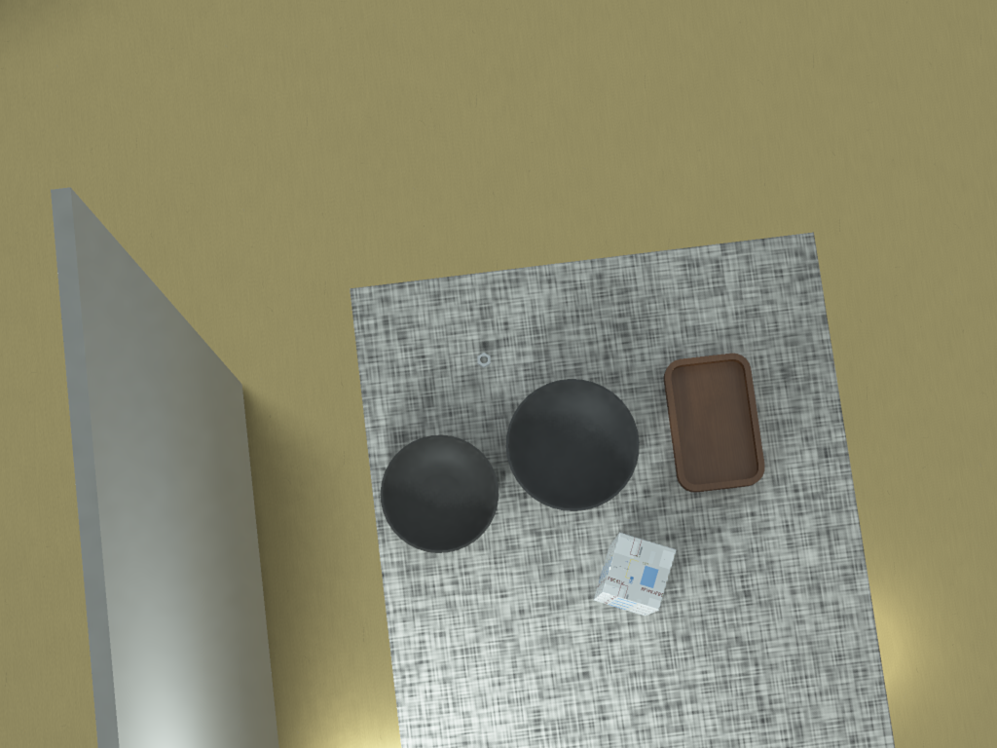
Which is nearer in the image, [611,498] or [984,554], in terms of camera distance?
[611,498]

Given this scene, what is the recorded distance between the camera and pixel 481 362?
2.318m

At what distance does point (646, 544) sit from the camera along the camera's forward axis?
2087mm

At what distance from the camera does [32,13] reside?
10.152 ft

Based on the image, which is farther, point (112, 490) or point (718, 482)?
point (718, 482)

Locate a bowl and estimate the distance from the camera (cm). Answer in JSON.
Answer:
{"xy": [439, 494], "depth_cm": 229.4}

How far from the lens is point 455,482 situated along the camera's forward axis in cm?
229.7

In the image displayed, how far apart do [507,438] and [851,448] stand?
913mm

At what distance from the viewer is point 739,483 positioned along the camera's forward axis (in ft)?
7.486

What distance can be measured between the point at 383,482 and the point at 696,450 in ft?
1.321

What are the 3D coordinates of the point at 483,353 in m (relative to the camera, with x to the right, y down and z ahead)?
(-0.019, -0.027, 2.320)

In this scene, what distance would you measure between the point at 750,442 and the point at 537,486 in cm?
27.9

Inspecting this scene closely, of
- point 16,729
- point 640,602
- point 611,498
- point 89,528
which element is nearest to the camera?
point 89,528

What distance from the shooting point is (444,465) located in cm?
230.0

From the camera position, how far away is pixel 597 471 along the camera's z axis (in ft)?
7.537

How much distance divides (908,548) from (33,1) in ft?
5.722

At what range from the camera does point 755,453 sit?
7.558 feet

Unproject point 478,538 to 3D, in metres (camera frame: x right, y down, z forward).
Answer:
(-0.025, 0.205, 2.245)
